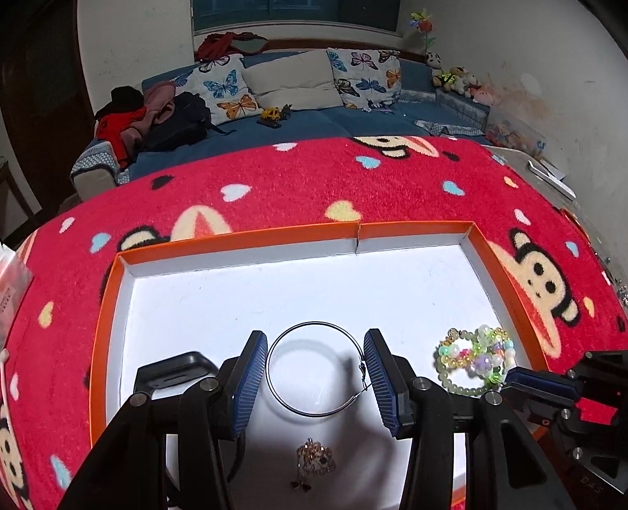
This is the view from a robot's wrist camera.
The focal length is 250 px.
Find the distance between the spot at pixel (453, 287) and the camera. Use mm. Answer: 184
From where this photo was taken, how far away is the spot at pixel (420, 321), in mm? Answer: 164
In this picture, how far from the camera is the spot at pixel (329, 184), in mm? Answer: 259
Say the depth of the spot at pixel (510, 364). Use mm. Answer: 134
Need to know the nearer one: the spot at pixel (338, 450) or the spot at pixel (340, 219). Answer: spot at pixel (338, 450)
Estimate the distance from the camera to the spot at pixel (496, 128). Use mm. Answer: 1272
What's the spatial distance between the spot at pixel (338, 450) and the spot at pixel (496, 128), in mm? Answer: 2009
